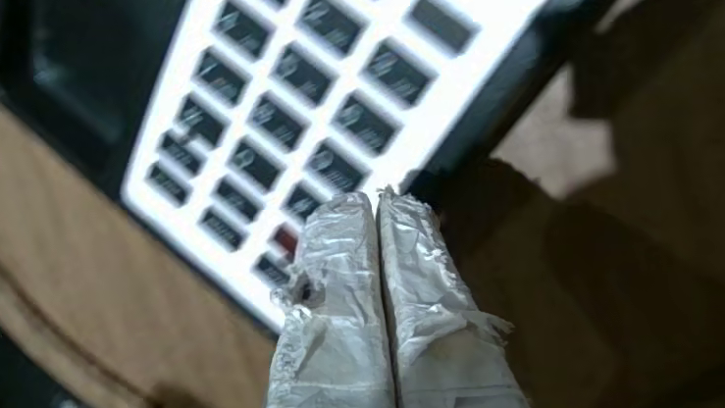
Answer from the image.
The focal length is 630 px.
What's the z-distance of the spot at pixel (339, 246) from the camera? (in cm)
About 10 cm.
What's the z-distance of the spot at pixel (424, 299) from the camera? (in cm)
About 9 cm.
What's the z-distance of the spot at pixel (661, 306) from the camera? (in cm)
About 18 cm.
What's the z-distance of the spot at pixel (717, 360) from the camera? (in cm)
About 18 cm.
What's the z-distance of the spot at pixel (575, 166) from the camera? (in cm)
About 18 cm.
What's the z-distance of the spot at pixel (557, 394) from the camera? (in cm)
About 19 cm.
